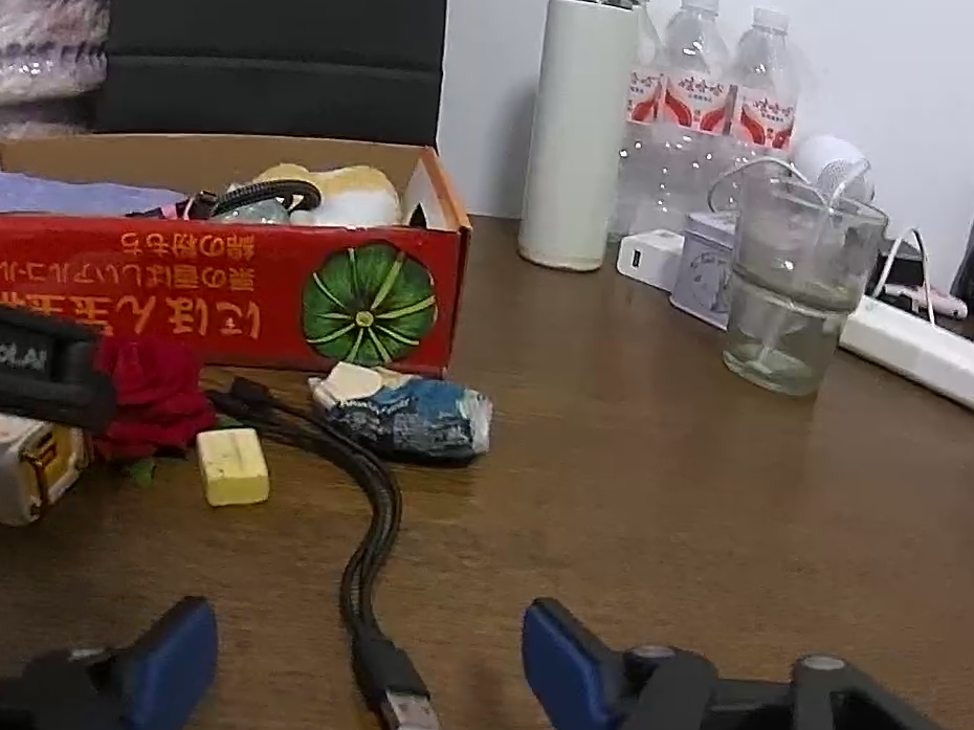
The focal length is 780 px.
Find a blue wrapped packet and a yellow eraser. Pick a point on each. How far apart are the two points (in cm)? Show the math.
Blue wrapped packet: at (411, 413), depth ≈ 28.2 cm
Yellow eraser: at (233, 466), depth ≈ 25.9 cm
Gap in the image plane ≈ 6.3 cm
Depth gap = 28.2 − 25.9 = 2.3 cm
Distance = √(gap in the image plane² + depth gap²) = √(6.3² + 2.3²) = 6.7 cm
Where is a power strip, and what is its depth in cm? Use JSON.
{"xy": [934, 355], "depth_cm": 40.2}
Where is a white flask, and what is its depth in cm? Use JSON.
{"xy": [578, 102], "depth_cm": 47.1}
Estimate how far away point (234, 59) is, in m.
0.511
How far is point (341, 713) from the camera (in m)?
0.187
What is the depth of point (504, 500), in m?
0.276
